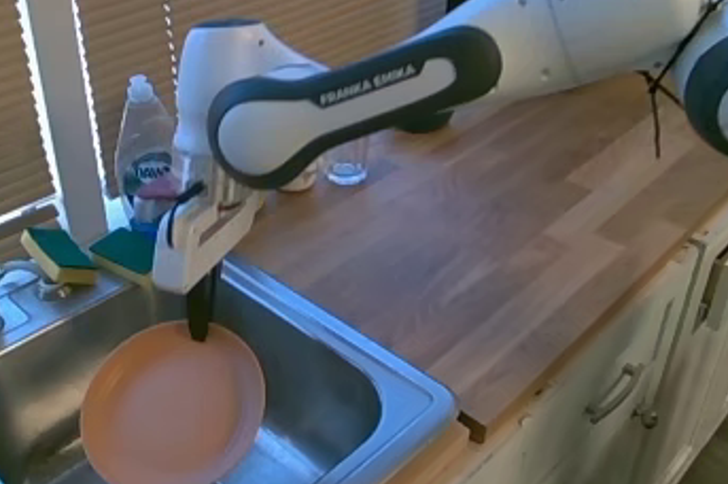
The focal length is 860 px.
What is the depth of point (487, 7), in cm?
71.4
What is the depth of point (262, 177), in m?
0.75
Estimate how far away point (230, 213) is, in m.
0.93
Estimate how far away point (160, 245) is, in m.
0.83
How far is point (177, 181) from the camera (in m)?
0.88
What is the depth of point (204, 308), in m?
0.93
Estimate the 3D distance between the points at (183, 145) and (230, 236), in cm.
13.0
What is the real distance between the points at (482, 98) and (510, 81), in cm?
2.6
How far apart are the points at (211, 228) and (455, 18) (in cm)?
33.2
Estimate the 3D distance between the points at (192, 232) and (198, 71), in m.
0.16
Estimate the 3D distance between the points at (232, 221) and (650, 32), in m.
0.46
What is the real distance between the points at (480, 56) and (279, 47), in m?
0.22
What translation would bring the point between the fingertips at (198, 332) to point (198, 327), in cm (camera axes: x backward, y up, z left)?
1.1, 0.7, -0.1
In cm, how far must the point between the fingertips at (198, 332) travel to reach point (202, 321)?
2.4
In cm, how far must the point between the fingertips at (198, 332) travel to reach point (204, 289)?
6.6
